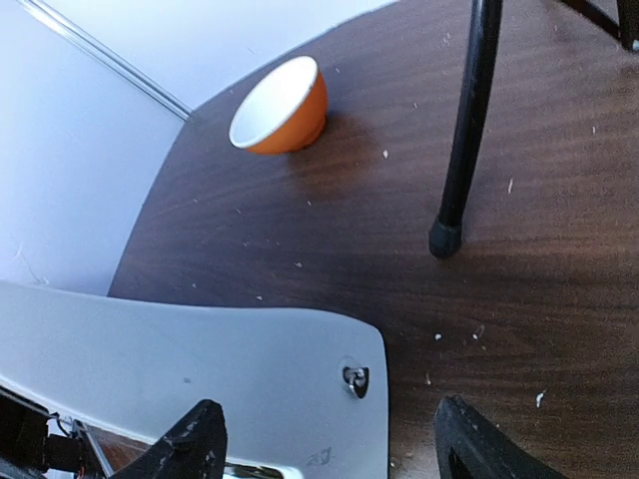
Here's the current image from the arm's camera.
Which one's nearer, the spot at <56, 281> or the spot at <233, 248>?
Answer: The spot at <233, 248>.
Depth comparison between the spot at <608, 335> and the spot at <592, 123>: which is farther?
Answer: The spot at <592, 123>.
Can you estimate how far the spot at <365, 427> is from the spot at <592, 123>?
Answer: 225 millimeters.
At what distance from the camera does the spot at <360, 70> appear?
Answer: 346 millimeters.
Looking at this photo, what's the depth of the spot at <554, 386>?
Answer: 125 millimeters.
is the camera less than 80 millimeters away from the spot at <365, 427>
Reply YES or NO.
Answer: NO.
